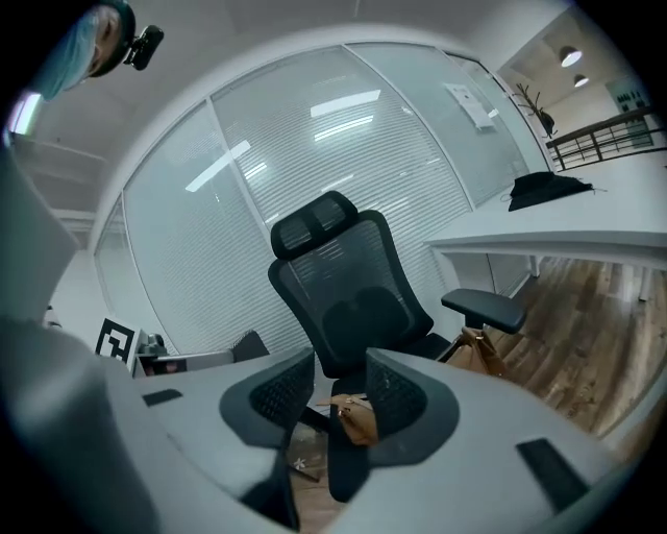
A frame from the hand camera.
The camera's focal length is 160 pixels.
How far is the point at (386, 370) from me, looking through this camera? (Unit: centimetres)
about 8.0 centimetres
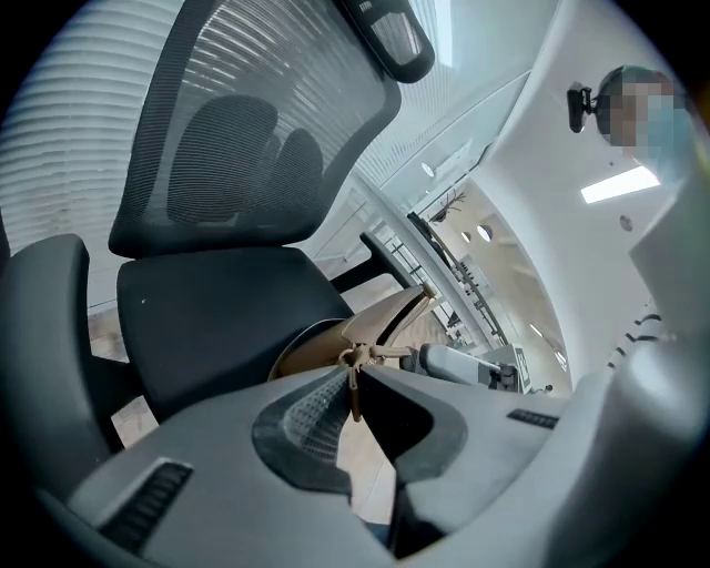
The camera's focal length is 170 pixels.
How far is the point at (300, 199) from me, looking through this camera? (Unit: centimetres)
about 37.0 centimetres
